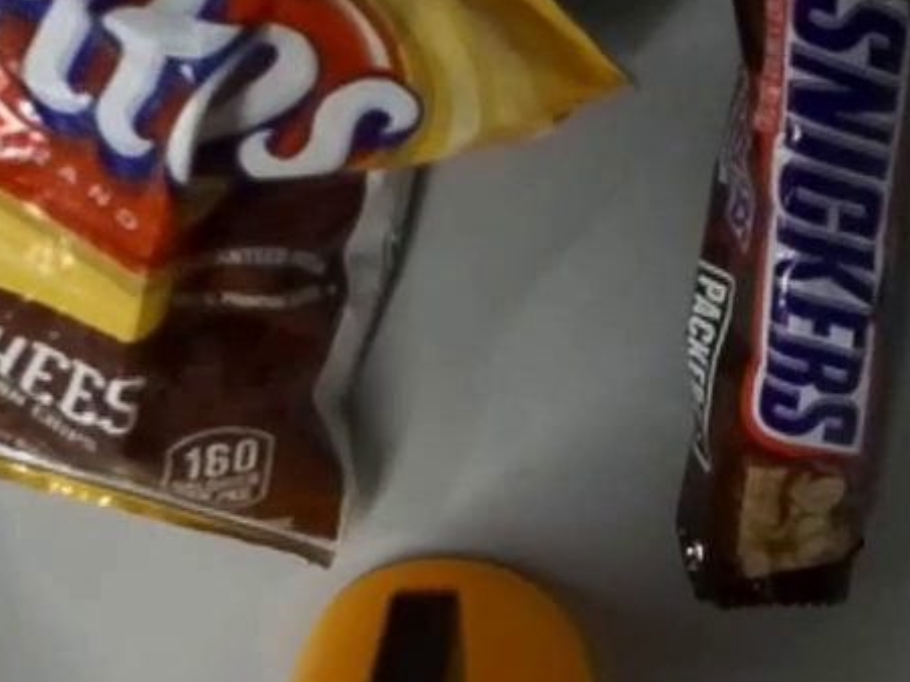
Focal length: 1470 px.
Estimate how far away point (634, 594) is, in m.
0.289
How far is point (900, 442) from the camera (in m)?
0.277
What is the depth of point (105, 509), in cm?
27.2
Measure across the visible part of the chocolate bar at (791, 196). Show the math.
Real size ≈ 3.0 cm
Edge pixels: (713, 187), (898, 209)
Apparent size = √((898 − 713)² + (209 − 187)²) = 186 px
